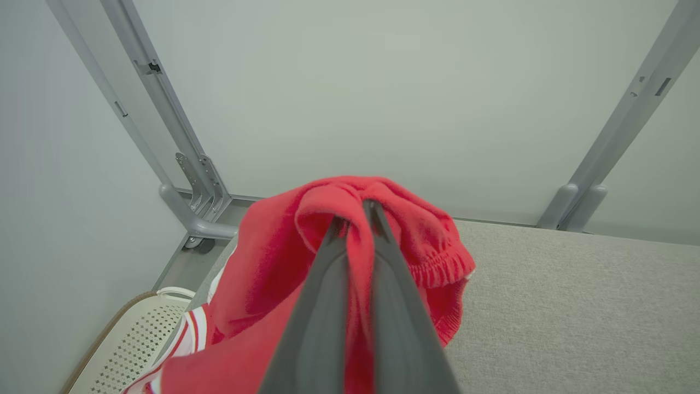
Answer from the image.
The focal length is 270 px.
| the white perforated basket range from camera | 53 centimetres |
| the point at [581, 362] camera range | 25 centimetres |
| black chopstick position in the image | no black chopstick in view |
